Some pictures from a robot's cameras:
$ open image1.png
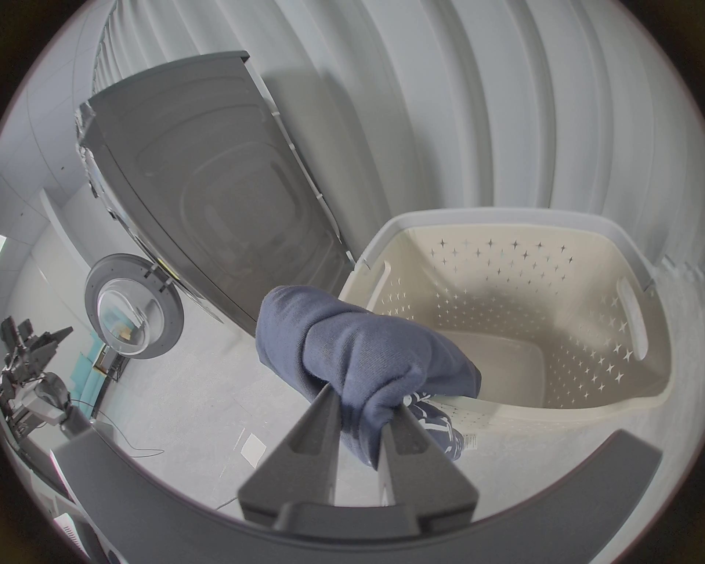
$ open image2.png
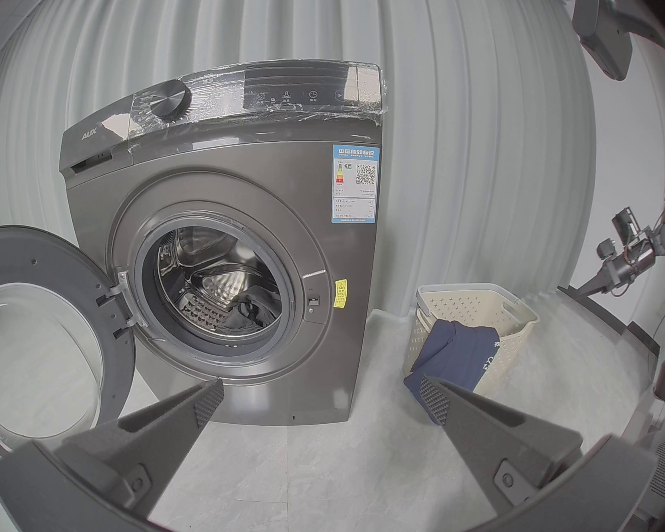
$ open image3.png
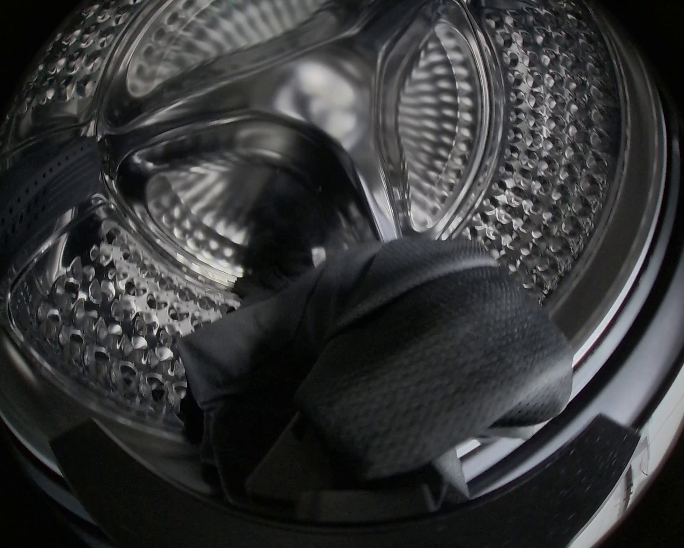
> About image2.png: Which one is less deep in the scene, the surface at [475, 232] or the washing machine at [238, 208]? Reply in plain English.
Between the surface at [475, 232] and the washing machine at [238, 208], the one that comes first in depth is the washing machine at [238, 208].
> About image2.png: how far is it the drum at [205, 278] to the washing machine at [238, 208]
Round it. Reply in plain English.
As the crow flies, the drum at [205, 278] to the washing machine at [238, 208] is 47cm.
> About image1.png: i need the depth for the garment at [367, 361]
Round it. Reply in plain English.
The distance from the camera to the garment at [367, 361] is 7cm.
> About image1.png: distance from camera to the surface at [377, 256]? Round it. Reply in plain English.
The range from the camera to the surface at [377, 256] is 30cm.
